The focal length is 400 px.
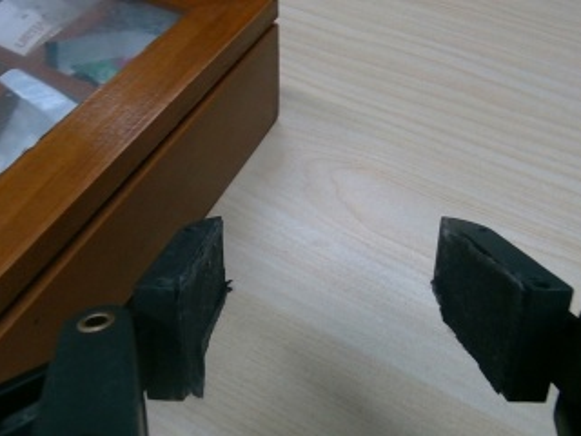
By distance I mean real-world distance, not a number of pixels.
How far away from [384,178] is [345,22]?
4.74 inches

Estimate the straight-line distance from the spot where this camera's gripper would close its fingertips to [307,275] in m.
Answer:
0.048

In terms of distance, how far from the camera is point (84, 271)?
11.0 centimetres

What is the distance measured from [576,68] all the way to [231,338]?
244 millimetres

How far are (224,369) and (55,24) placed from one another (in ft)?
0.523

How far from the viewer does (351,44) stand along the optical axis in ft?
0.765

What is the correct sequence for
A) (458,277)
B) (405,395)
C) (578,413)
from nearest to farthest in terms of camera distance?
(578,413)
(458,277)
(405,395)

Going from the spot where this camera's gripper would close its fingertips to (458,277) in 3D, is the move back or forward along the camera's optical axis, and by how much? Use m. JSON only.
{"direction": "back", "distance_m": 0.027}

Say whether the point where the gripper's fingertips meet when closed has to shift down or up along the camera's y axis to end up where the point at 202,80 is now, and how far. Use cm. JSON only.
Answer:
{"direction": "up", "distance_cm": 5.3}

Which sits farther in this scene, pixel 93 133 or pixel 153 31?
pixel 153 31

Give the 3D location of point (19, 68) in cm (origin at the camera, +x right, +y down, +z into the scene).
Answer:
(-9.6, -5.3, 13.9)

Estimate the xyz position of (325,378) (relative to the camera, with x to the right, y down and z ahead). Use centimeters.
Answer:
(1.2, 5.6, 13.8)

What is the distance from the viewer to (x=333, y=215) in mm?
172

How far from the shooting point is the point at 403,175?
0.605 feet

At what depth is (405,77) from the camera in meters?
0.219

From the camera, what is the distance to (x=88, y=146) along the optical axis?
0.108 meters

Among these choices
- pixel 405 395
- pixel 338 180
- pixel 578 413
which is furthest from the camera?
pixel 338 180

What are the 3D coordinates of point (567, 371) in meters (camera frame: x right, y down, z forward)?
(0.046, 0.026, 0.065)

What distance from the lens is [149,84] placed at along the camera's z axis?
0.122 metres

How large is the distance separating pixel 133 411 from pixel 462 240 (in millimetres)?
69

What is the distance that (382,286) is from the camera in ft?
0.512

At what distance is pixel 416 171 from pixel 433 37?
0.349 ft

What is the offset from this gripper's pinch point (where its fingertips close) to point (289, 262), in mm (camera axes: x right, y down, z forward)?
(-10, 10, 48)

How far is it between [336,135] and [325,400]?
0.121 m

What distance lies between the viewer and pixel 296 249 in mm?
163

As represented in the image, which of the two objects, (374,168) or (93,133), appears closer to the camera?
(93,133)
